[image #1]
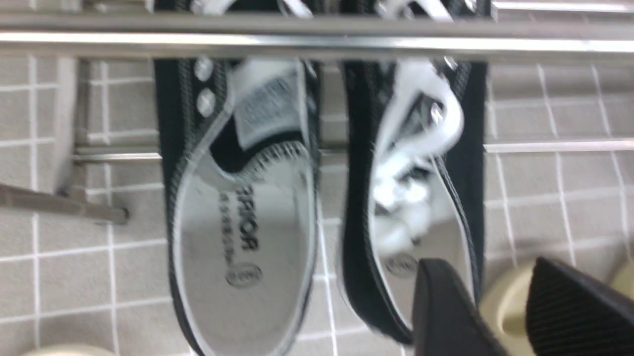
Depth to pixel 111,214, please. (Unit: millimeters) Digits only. 289
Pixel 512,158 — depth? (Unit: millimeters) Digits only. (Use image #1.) 353
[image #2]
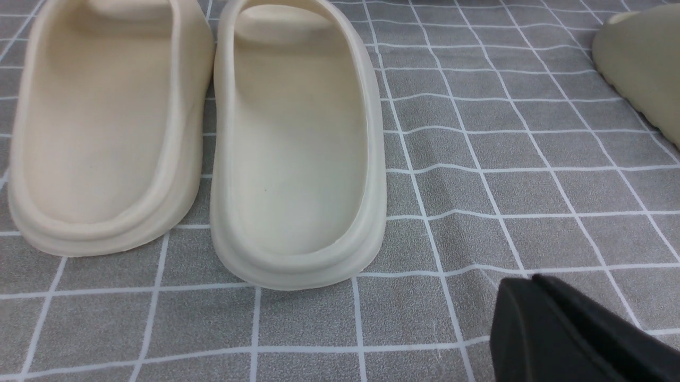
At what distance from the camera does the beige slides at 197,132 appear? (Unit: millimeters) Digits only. 285
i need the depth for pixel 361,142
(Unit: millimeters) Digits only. 272
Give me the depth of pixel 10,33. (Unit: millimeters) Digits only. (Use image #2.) 389
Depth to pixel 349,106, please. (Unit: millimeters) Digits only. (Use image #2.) 303
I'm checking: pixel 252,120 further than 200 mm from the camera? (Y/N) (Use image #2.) Y
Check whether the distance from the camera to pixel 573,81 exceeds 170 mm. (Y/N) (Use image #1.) Y
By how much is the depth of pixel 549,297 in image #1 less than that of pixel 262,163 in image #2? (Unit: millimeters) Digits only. 164
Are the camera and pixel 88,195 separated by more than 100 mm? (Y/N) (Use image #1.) Y
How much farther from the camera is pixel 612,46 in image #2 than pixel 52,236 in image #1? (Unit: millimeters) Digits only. 102
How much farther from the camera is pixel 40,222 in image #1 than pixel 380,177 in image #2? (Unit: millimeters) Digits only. 43
